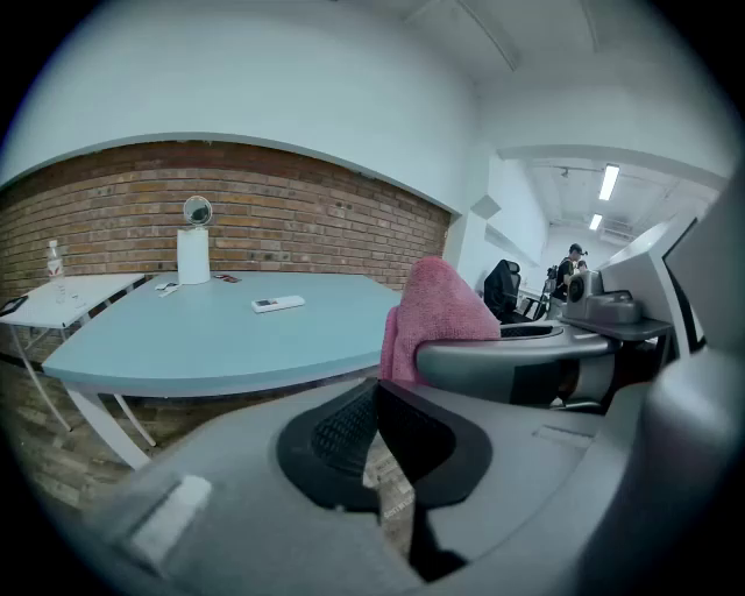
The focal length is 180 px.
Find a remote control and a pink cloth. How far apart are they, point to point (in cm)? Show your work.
Remote control: at (268, 305), depth ≈ 44.8 cm
Pink cloth: at (438, 307), depth ≈ 11.0 cm
Difference across the image ≈ 34.5 cm
Depth difference = 44.8 − 11.0 = 33.8 cm
Distance = √(difference across the image² + depth difference²) = √(34.5² + 33.8²) = 48.3 cm
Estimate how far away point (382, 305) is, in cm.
67.8
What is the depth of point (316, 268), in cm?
101.2
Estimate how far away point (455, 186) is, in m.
1.262
